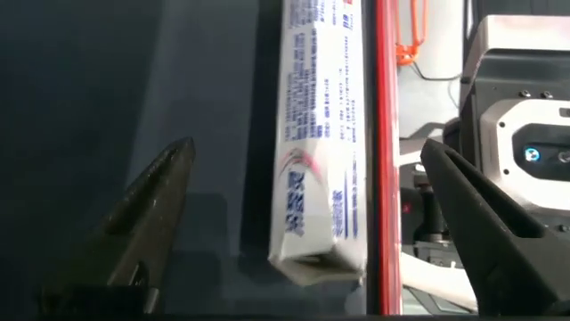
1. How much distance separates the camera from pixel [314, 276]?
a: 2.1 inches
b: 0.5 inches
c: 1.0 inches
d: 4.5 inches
d
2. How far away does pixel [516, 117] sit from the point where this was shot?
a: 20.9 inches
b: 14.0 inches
b
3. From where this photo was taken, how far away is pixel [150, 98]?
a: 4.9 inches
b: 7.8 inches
b
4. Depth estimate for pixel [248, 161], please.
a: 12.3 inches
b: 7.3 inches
b
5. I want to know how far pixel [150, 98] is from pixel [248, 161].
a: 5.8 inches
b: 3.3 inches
b
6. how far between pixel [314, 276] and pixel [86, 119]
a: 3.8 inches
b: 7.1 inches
b
